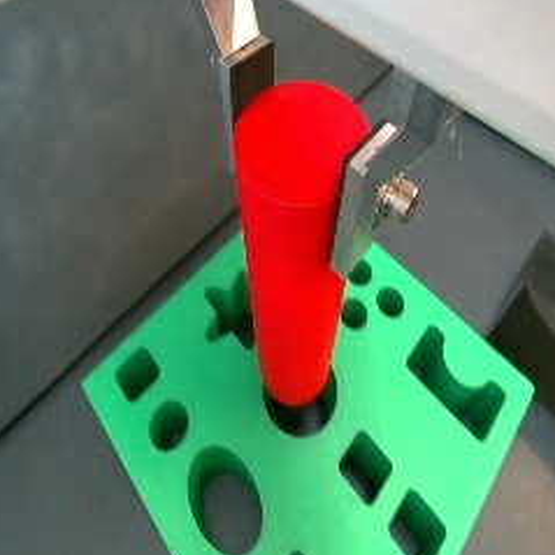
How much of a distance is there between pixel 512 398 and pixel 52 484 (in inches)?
13.37

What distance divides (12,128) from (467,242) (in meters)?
0.423

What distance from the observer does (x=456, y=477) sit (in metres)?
0.230

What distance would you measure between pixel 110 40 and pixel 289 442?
29.4cm

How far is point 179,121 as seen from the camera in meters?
0.353

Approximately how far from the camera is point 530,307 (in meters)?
0.270

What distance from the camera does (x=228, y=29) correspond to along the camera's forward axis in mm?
128

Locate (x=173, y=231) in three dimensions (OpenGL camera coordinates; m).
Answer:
(-0.102, 0.034, -0.355)

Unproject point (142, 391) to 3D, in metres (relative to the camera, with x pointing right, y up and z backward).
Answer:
(-0.108, -0.069, -0.290)

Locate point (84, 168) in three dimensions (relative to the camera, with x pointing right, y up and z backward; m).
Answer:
(-0.166, 0.071, -0.308)

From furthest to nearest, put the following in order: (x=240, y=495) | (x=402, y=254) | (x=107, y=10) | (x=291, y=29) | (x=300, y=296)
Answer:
(x=291, y=29), (x=402, y=254), (x=107, y=10), (x=240, y=495), (x=300, y=296)

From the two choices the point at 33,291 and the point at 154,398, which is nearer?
the point at 154,398

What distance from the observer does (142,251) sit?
33.9 centimetres

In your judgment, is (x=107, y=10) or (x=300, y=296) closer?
(x=300, y=296)

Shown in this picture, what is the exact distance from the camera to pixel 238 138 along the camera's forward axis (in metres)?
0.130

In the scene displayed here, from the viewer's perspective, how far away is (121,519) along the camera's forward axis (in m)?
0.262

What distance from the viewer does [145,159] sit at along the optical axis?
1.102 ft

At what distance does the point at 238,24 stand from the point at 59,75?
0.788 ft

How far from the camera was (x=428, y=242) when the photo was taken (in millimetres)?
380

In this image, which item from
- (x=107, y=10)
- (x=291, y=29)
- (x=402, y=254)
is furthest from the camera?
(x=291, y=29)

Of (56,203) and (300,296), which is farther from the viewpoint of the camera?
(56,203)

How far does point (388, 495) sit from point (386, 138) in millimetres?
178

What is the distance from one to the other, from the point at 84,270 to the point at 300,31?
1.075ft
